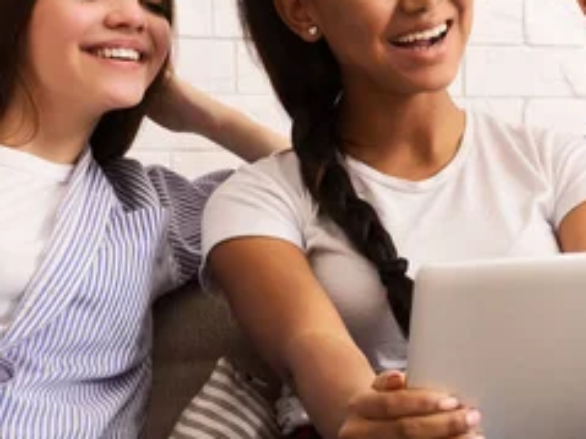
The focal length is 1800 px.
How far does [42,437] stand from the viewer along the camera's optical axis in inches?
68.6

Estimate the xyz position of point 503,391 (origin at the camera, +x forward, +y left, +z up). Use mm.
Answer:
(1444, -169, -138)

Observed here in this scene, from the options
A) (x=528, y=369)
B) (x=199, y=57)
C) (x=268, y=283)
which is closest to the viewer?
(x=528, y=369)

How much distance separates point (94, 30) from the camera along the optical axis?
6.25 feet

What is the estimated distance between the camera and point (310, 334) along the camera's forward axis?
5.41ft

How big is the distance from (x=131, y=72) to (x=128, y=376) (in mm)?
321

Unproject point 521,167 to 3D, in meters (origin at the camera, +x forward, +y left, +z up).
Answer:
(1.86, -0.24, 0.05)

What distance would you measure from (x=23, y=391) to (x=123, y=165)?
337 millimetres

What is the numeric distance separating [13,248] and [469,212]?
0.46m

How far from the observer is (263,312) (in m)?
1.72

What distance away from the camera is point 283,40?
198 cm

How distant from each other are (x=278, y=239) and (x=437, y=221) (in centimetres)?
17

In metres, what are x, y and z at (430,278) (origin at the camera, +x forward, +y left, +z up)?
(1.36, -0.10, -0.04)

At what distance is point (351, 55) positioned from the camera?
188 cm

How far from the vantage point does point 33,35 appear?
192cm

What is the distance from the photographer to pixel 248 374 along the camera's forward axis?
6.10 feet

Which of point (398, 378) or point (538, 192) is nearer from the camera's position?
point (398, 378)

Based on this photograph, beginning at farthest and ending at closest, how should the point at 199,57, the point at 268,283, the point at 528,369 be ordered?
the point at 199,57 > the point at 268,283 > the point at 528,369

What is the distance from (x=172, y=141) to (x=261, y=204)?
1.54m

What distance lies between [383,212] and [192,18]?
61.6 inches

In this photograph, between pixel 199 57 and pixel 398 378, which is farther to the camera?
pixel 199 57

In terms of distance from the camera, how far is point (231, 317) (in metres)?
1.97
